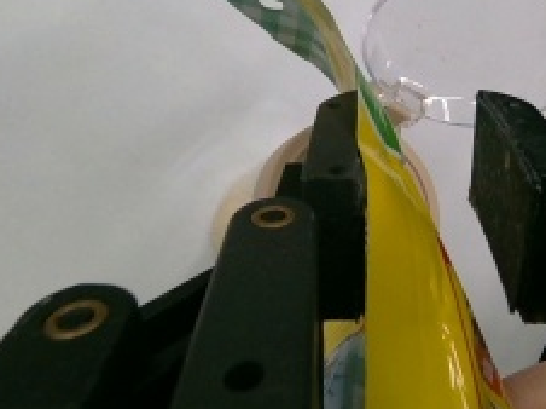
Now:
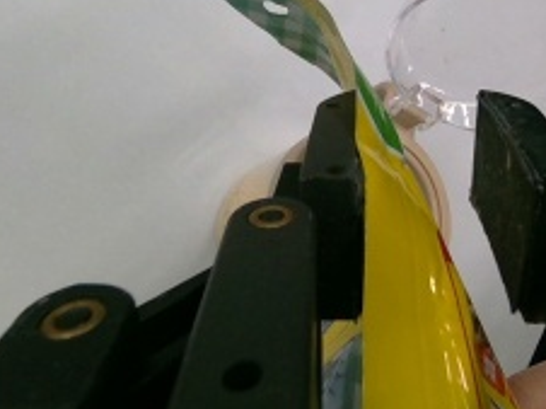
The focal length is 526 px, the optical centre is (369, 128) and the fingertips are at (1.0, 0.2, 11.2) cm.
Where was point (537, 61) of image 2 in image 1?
[515, 53]
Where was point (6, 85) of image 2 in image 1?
[5, 100]
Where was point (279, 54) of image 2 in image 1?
[273, 55]
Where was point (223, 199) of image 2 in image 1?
[221, 202]
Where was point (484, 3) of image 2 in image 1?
out of view
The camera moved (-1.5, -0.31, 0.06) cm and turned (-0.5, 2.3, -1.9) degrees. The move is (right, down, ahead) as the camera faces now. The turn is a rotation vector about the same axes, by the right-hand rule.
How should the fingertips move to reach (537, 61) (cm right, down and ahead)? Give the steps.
Match in image 1: (515, 53)
Lens distortion: small
Without the rotation = (515, 53) rotated by (0.5, -2.3, 1.9) degrees = (495, 54)
Disparity in x = 495 − 537 = -42 px
Pixels from centre = 495 − 369 = 126 px
Depth = (focal length × move right − pixels from centre × move ahead) ÷ disparity = (526 × (-1.5) − 126 × 0.06) ÷ (-42) = (-789 − 7.56) ÷ (-42) = -796.56 ÷ (-42) = 19.0 cm
Right of the camera = (x − centre x) × depth ÷ focal length = (537 − 369) × 19.0 ÷ 526 = 6.1 cm
Down from the camera = (y − centre y) × depth ÷ focal length = (61 − 128) × 19.0 ÷ 526 = -2.4 cm
From the fingertips = (right, down, depth) − fingertips = (6.1, -2.4, 19.0) − (1.0, 0.2, 11.2) = (5.1, -2.6, 7.8) cm
Is that point where the fingertips would close? no
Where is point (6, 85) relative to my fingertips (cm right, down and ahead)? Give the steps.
Match in image 1: (5, 100)
Lens distortion: small
Without the rotation = (5, 100) rotated by (0.5, -2.3, 1.9) degrees = (-26, 82)
Disparity in x = -26 − 6 = -32 px
Pixels from centre = -26 − 369 = -395 px
Depth = (focal length × move right − pixels from centre × move ahead) ÷ disparity = (526 × (-1.5) − (-395) × 0.06) ÷ (-32) = (-789 − (-23.7)) ÷ (-32) = -765.3 ÷ (-32) = 23.9 cm
Right of the camera ≈ -16.7 cm
Down from the camera ≈ -2.0 cm
From the fingertips = (right, down, depth) − fingertips = (-16.7, -2.0, 23.9) − (1.0, 0.2, 11.2) = (-17.7, -2.2, 12.7) cm
Is that point where the fingertips would close? no
